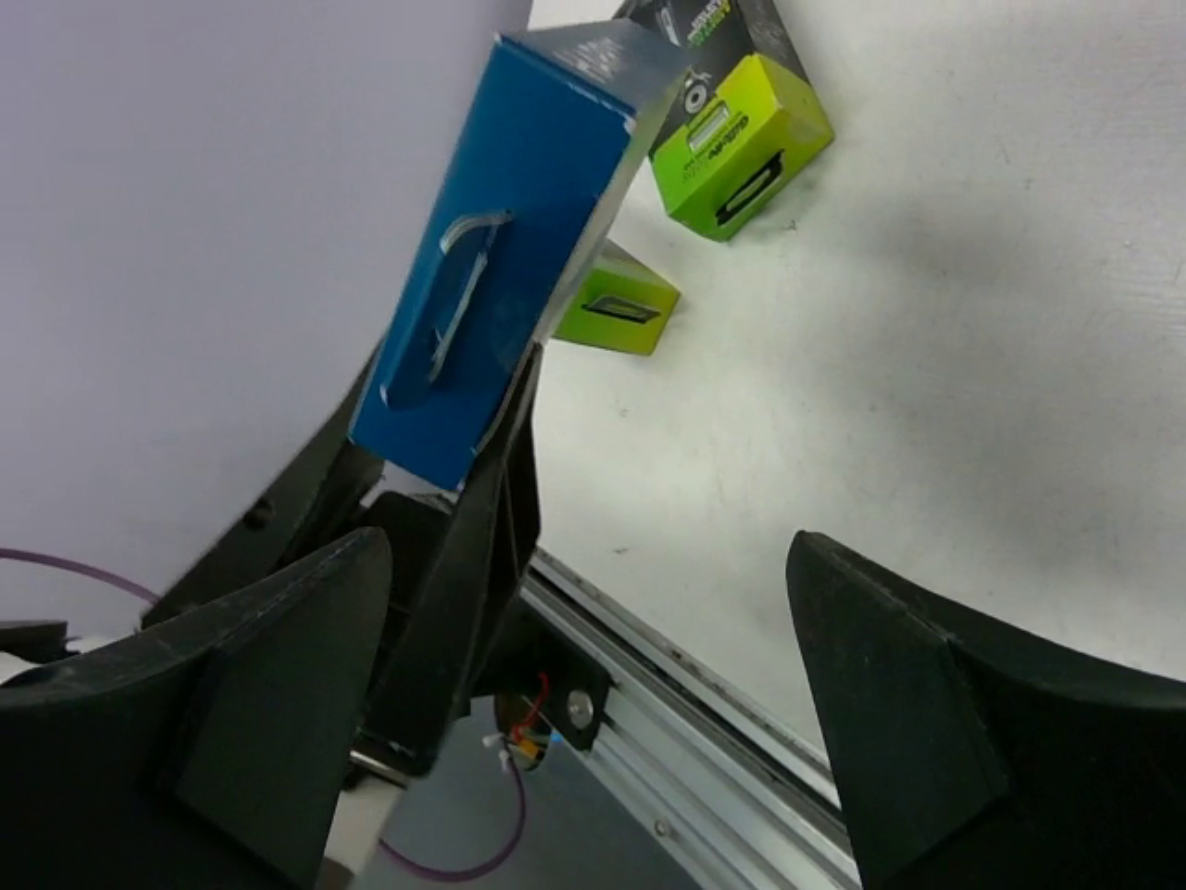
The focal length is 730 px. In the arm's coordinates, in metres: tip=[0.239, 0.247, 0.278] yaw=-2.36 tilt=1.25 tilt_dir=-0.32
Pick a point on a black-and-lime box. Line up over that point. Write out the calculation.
Black-and-lime box: at (747, 125)
Going straight down, the gripper lands at: (1088, 541)
Error right in the image ≈ -0.135 m
Error up in the image ≈ 0.239 m
Image right, in the arm's axes = (cos(yaw), sin(yaw)) = (cos(-2.36), sin(-2.36)) = (-0.710, -0.704)
Image up, in the arm's axes = (-sin(yaw), cos(yaw)) = (0.704, -0.710)
Move = error right × image right + error up × image up = -0.135 × (-0.710, -0.704) + 0.239 × (0.704, -0.710) = (0.264, -0.075) m
Target = tip + move = (0.239, 0.247) + (0.264, -0.075) = (0.503, 0.172) m
Distance to move = √(0.264² + (-0.075)²) = 0.274 m
Lined up already (within 0.02 m)? 0.274 ≥ 0.02, so no
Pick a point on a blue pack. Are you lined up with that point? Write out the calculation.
Blue pack: at (569, 101)
Going straight down, the gripper lands at: (1088, 541)
Error right in the image ≈ 0.011 m, ignoring height (the point only appears left of the landing spot because of the viewpoint)
Error up in the image ≈ 0.086 m
Image right, in the arm's axes = (cos(yaw), sin(yaw)) = (cos(-2.36), sin(-2.36)) = (-0.710, -0.704)
Image up, in the arm's axes = (-sin(yaw), cos(yaw)) = (0.704, -0.710)
Move = error right × image right + error up × image up = 0.011 × (-0.710, -0.704) + 0.086 × (0.704, -0.710) = (0.053, -0.069) m
Target = tip + move = (0.239, 0.247) + (0.053, -0.069) = (0.292, 0.178) m
Distance to move = √(0.053² + (-0.069)²) = 0.087 m
Lined up (within 0.02 m)? 0.087 ≥ 0.02, so no
